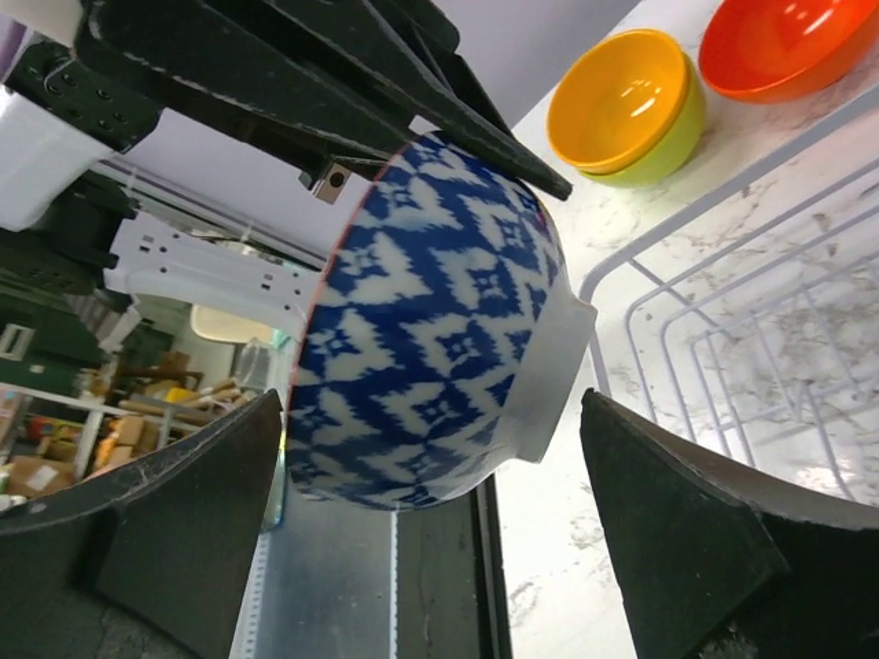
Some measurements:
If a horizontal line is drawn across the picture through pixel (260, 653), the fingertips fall above it.
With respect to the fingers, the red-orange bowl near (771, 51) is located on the right.
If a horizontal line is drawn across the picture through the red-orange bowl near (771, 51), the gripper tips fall below it.
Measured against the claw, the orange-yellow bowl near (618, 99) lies right.
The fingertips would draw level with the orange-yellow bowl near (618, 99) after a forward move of 35.0 cm.
